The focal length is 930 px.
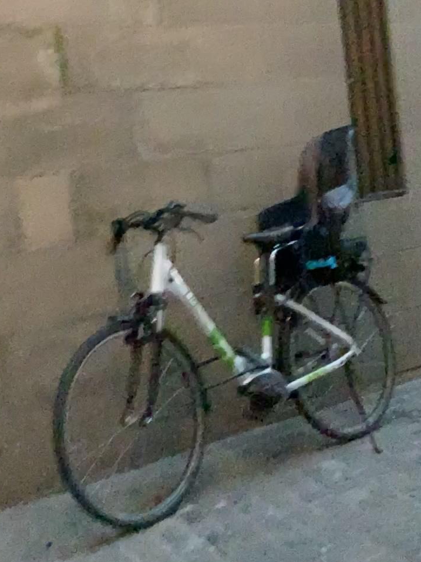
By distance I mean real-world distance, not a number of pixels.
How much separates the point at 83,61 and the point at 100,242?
28.8 inches

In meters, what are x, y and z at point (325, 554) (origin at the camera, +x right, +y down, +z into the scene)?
(0.36, 0.85, 3.05)

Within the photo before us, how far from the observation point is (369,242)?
15.9 feet

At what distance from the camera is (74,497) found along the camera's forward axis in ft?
11.3

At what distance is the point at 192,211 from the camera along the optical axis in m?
3.96

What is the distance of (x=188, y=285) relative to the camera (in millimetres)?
3997

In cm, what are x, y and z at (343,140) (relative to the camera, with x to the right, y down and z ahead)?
(64, -67, 445)

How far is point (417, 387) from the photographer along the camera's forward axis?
4708 millimetres

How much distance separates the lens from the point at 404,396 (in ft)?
15.0

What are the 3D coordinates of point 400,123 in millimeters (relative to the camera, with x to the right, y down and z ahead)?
(995, -828, 4872)

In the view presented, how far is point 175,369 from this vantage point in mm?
3984

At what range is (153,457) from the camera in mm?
3932

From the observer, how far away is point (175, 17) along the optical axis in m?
3.93
